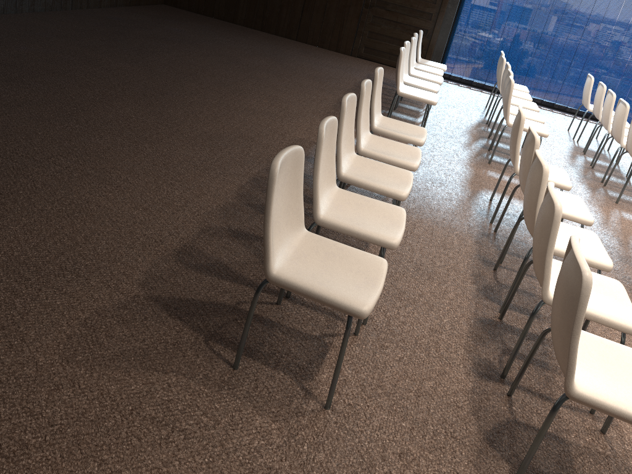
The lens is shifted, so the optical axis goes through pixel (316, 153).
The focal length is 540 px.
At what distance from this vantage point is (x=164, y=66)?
637cm

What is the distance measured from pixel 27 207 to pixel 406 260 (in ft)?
7.39

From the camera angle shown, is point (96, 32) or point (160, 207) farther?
point (96, 32)

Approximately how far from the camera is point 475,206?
452 cm

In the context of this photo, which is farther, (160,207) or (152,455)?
(160,207)

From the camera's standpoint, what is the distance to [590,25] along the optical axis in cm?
892

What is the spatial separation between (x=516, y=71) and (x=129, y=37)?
639cm

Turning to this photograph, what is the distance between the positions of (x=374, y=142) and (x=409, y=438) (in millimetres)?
2225

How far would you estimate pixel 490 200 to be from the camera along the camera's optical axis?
4.71m

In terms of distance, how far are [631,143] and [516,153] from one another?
2099 mm

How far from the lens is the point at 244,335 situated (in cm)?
220

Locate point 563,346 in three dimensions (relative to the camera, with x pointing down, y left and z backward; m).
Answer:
(0.69, -0.88, -1.93)

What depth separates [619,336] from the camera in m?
3.15

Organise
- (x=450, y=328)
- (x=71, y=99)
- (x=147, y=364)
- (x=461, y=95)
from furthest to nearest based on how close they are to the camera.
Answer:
(x=461, y=95), (x=71, y=99), (x=450, y=328), (x=147, y=364)

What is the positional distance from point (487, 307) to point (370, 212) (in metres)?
0.94

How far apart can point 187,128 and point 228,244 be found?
1.85 m

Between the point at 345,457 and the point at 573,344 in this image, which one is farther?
the point at 345,457

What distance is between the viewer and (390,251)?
348 centimetres

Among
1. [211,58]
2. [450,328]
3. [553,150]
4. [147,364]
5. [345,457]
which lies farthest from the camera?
[211,58]

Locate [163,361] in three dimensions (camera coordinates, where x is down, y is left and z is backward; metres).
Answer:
(0.85, 0.62, -2.20)

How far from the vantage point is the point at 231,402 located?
209 cm

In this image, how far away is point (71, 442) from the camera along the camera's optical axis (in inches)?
70.7

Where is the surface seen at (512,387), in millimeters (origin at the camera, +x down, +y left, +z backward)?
(1062, -893, -2457)
